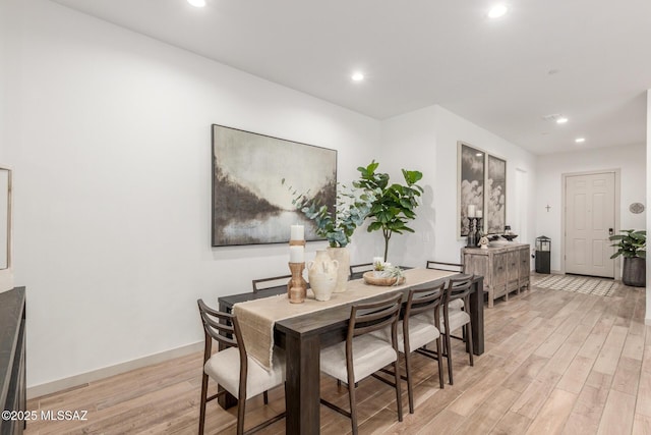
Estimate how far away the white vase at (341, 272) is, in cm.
247.9
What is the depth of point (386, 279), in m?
2.73
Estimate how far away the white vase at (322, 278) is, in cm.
221.5
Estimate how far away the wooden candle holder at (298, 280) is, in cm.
217.2
